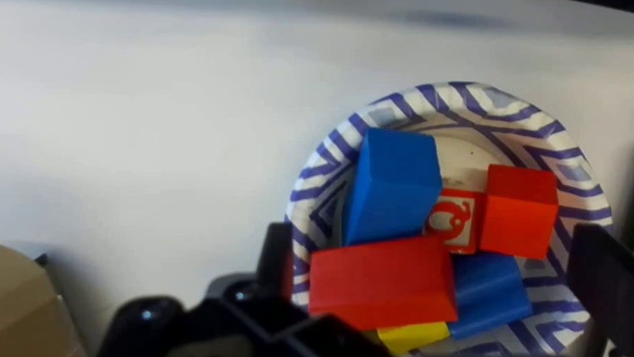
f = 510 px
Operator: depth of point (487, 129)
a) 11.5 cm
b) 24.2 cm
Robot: b)
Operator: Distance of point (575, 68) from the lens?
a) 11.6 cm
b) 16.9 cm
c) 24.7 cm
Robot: c)
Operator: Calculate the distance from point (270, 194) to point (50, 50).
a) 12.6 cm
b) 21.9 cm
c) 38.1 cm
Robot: a)
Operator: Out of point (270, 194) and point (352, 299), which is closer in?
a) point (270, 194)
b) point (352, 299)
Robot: b)
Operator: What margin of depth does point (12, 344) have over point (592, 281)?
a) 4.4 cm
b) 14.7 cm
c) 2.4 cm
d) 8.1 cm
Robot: d)
